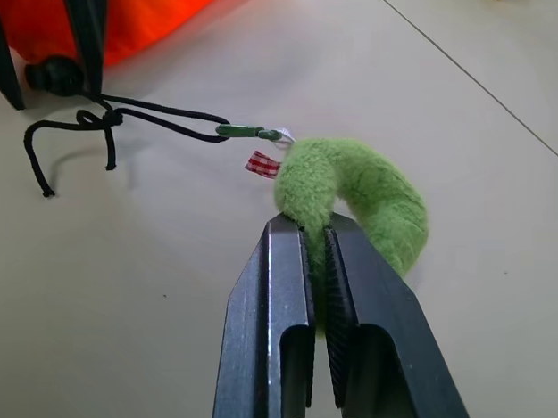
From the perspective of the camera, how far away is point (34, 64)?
0.480ft

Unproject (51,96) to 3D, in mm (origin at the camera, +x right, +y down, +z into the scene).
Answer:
(-102, -50, 154)

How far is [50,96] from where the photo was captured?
0.154 meters

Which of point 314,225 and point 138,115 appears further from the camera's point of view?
point 138,115

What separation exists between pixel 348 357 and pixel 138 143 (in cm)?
13.2

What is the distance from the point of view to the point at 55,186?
14.2 centimetres

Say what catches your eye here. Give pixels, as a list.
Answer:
- fuzzy green ring (366,204)
- small green clip (245,131)

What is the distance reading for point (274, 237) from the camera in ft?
0.256

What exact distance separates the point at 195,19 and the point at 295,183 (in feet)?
0.555

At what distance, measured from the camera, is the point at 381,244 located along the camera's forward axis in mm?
97

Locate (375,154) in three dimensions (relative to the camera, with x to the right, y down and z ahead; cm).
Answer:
(2.9, -1.6, 10.6)

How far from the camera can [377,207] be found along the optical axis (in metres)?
0.105

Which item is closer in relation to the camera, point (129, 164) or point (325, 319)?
point (325, 319)

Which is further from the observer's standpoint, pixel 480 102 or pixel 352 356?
pixel 480 102

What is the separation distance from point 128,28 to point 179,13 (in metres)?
0.035

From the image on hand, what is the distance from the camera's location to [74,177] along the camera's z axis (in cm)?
14.5

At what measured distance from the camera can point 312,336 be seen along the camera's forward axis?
6.2 centimetres
